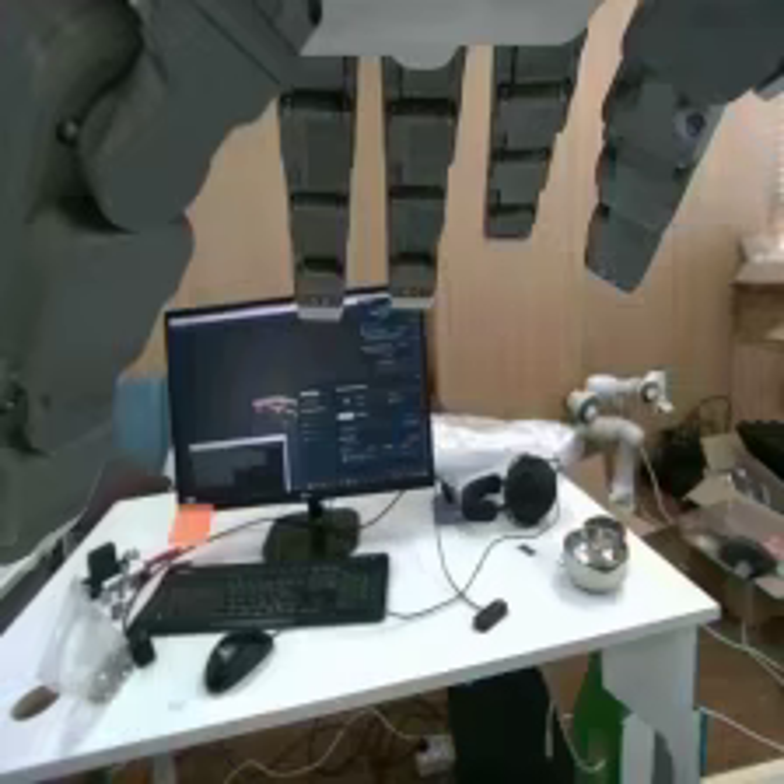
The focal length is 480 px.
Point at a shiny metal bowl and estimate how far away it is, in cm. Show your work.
Position in the image: (596, 558)
Opposite edges: (561, 554), (628, 554)
Apparent size = 628 − 561 = 67 px
Real size ≈ 11.4 cm
Distance = focal length × real size / apparent size = 480 × 11.4 / 67 = 81.7 cm
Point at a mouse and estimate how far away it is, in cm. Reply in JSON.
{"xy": [239, 659], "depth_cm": 70.2}
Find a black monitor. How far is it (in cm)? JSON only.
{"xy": [264, 404], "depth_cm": 99.5}
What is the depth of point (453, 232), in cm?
254.4
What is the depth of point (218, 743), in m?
1.55
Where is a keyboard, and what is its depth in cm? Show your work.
Position in the image: (271, 596)
Opposite edges: (147, 604), (388, 587)
Apparent size = √((388 − 147)² + (604 − 587)²) = 242 px
Real size ≈ 43.8 cm
Distance = focal length × real size / apparent size = 480 × 43.8 / 242 = 86.9 cm
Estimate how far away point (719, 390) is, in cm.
304.6
